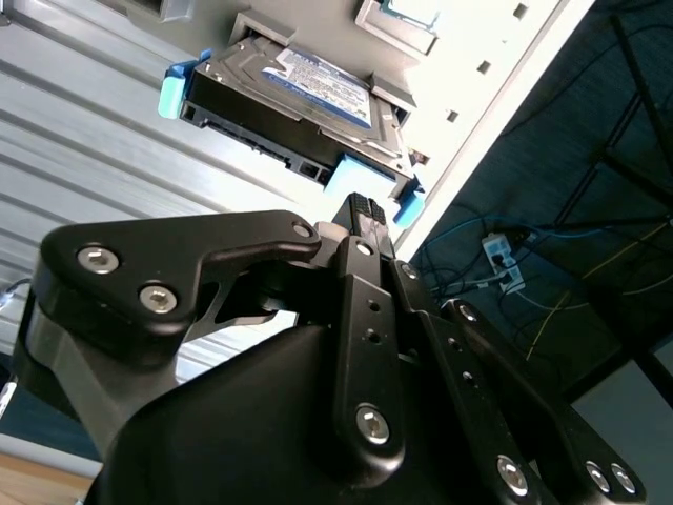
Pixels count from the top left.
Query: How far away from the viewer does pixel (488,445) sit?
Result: Roughly 7.1 cm from the viewpoint.
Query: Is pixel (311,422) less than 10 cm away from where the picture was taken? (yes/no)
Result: yes
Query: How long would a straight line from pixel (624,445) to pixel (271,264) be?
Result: Around 179.0 cm, point to point.
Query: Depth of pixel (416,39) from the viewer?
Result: Roughly 27.8 cm from the viewpoint.
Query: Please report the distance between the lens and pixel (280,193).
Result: Approximately 36.0 cm.
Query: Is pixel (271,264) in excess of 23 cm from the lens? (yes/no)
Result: no
